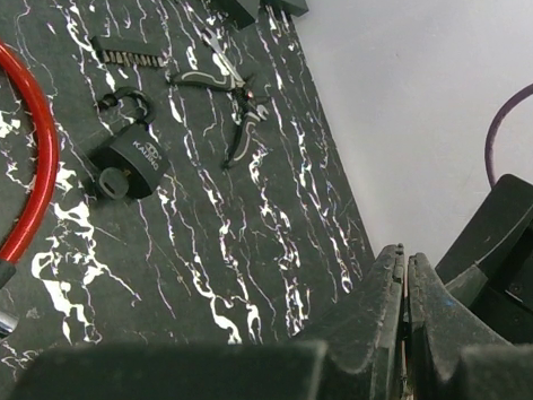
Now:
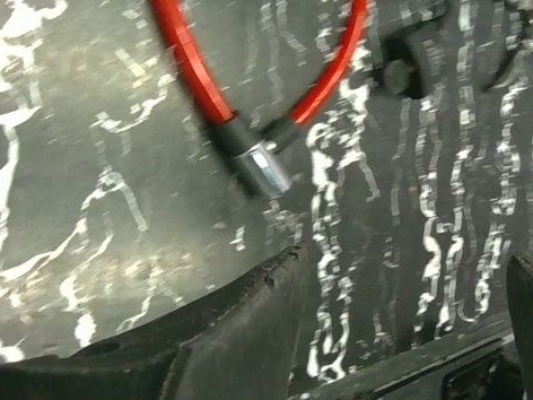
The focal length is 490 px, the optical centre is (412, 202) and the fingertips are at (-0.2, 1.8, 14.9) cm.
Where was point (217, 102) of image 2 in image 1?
out of view
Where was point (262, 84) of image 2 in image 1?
out of view
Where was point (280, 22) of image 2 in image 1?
out of view
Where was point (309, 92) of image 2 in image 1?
[16, 226]
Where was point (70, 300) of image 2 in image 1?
out of view
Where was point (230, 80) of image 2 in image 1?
out of view
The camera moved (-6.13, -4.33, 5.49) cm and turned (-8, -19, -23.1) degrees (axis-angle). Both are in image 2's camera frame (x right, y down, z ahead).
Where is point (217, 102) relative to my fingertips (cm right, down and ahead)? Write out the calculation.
In image 1: out of view, so can't triangulate
Depth by eye ≈ 29.6 cm
Right of the camera = (x - centre x) · depth / focal length = (217 - 412) · 29.6 / 490 = -11.8 cm
Down from the camera = (y - centre y) · depth / focal length = (102 - 202) · 29.6 / 490 = -6.0 cm
From the fingertips = (right, down, depth) - fingertips = (-11.8, -6.0, 29.6) - (-0.2, 1.8, 14.9) = (-11.6, -7.8, 14.7) cm
Would closing now pinch that exact spot? no
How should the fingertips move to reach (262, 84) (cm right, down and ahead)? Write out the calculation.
In image 1: out of view, so can't triangulate
Depth by eye ≈ 33.4 cm
Right of the camera = (x - centre x) · depth / focal length = (262 - 412) · 33.4 / 490 = -10.2 cm
Down from the camera = (y - centre y) · depth / focal length = (84 - 202) · 33.4 / 490 = -8.0 cm
From the fingertips = (right, down, depth) - fingertips = (-10.2, -8.0, 33.4) - (-0.2, 1.8, 14.9) = (-10.0, -9.8, 18.5) cm
Would closing now pinch that exact spot? no
